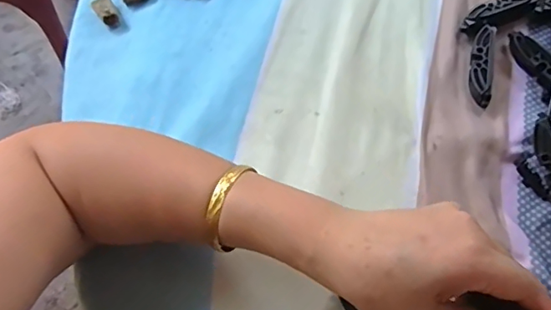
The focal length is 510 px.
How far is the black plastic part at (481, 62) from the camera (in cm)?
42.4
